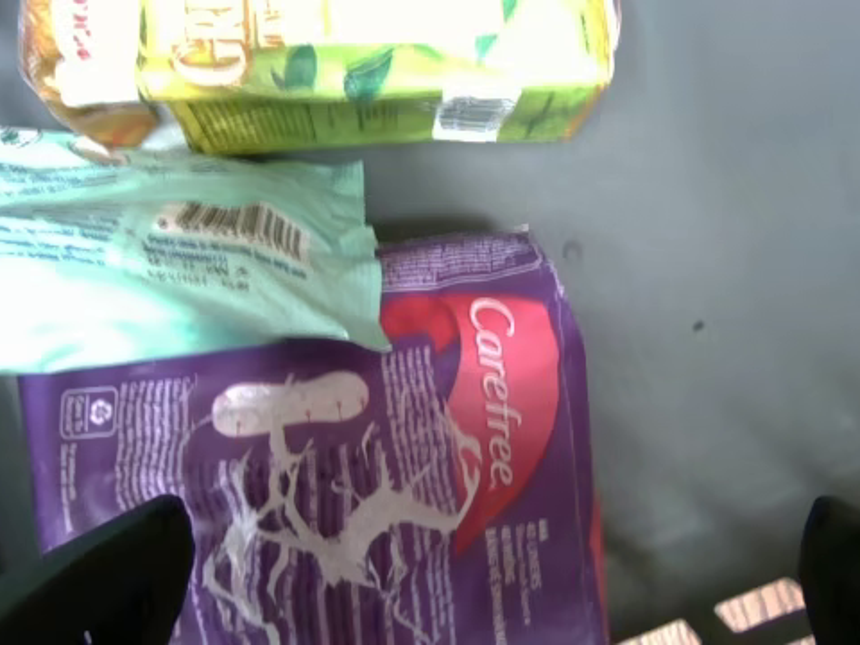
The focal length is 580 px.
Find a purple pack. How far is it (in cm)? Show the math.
Location: (380, 473)
Edge pixels: (34, 486), (589, 434)
Size in pixels = √((589 − 34)² + (486 − 434)²) = 557 px
Physical size ≈ 11.2 cm
Distance = focal length × physical size / size in pixels = 580 × 11.2 / 557 = 11.7 cm
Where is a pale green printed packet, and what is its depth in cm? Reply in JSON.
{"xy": [104, 258], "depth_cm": 10.2}
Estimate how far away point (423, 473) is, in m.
0.115
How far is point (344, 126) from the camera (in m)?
0.147
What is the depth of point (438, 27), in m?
0.136
